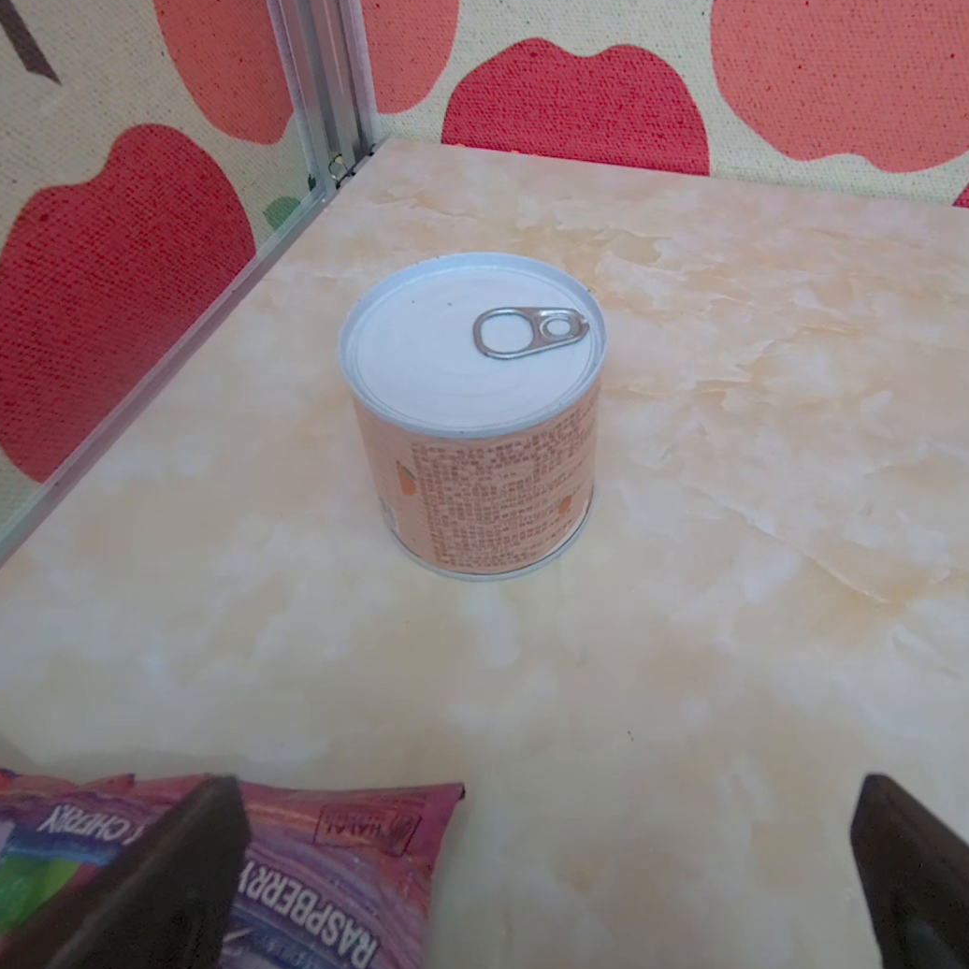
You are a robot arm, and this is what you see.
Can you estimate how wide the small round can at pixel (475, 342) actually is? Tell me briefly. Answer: The small round can at pixel (475, 342) is approximately 6 centimeters in width.
